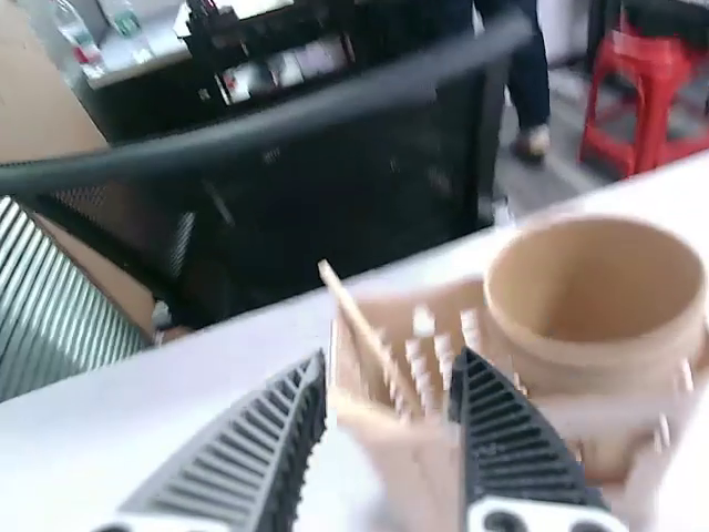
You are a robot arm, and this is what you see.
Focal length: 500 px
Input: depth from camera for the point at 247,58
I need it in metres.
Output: That's 1.173 m.
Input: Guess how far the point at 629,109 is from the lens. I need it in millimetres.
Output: Close to 1620 mm.
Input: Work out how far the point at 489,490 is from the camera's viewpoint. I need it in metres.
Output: About 0.082 m.
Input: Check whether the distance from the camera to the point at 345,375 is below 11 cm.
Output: No
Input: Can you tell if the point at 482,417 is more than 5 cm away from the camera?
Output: Yes
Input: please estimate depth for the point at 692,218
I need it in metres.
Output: 0.421 m.
